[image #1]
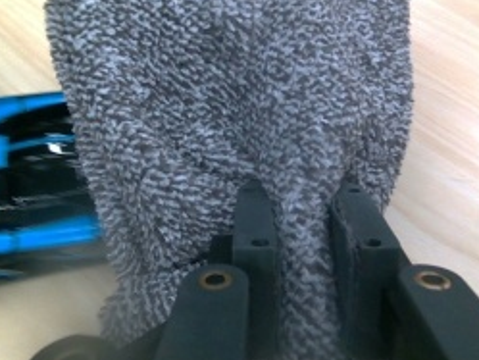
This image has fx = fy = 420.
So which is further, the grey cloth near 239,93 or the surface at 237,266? The grey cloth near 239,93 is the more distant one.
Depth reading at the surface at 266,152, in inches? About 3.8 inches from the camera.
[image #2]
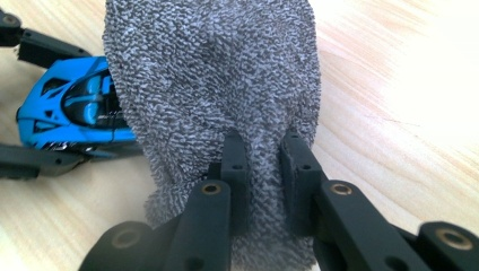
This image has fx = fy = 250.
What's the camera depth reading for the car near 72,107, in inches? Estimated at 5.6 inches.
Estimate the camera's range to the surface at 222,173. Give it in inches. Roughly 2.9 inches from the viewpoint.
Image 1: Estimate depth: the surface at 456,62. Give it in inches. It's 7.8 inches away.
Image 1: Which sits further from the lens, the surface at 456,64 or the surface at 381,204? That's the surface at 456,64.
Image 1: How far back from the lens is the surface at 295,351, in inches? It's 3.1 inches away.
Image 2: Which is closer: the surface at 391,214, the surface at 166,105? Should be the surface at 166,105.
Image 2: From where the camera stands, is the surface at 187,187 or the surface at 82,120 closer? Closer: the surface at 187,187
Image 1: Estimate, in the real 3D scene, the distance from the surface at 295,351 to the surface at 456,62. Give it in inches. They're about 7.0 inches apart.
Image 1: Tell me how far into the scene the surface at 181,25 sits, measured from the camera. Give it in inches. Approximately 4.0 inches.
